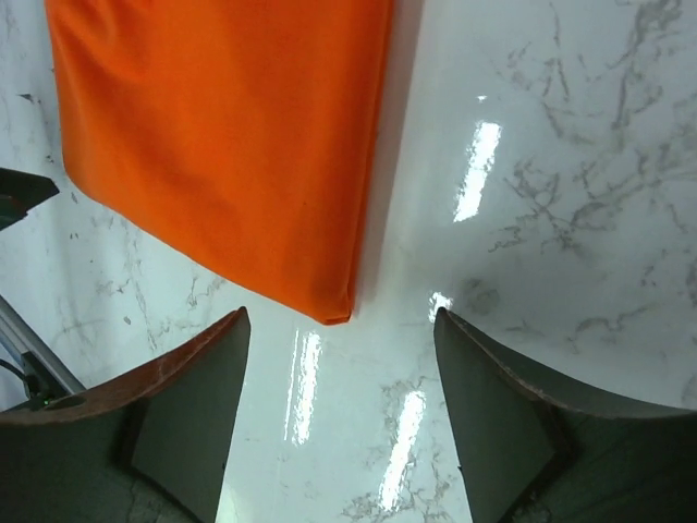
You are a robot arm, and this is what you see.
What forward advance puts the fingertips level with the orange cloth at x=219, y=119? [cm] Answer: 7.9 cm.
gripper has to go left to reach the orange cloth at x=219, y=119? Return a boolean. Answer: True
